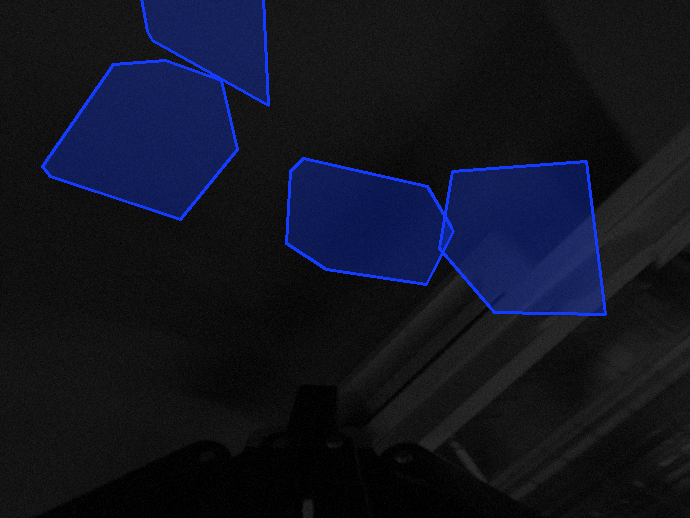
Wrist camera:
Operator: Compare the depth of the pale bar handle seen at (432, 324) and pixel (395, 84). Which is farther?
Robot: the pale bar handle seen at (432, 324)
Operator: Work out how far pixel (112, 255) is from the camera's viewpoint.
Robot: 0.144 m
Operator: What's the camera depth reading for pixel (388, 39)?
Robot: 0.133 m
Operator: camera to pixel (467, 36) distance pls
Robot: 0.139 m
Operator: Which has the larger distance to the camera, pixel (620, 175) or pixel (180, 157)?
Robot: pixel (620, 175)
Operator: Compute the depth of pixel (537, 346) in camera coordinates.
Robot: 0.140 m
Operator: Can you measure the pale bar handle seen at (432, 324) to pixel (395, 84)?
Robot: 0.092 m
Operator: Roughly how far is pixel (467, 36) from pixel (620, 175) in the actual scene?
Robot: 0.109 m
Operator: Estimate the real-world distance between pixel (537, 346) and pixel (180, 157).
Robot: 0.133 m
